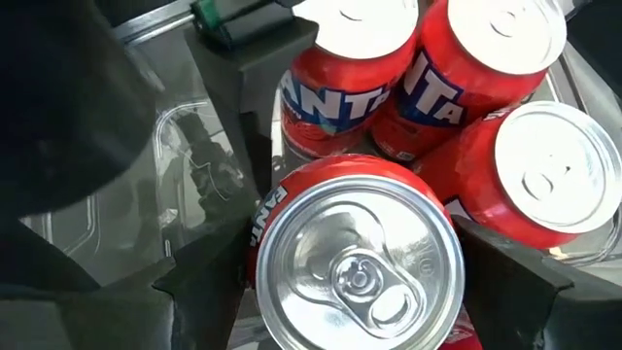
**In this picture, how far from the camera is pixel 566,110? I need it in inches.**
roughly 5.3 in

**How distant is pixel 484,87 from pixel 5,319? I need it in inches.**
roughly 6.5 in

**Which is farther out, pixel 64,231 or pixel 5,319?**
pixel 64,231

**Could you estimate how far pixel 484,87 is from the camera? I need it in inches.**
roughly 5.6 in

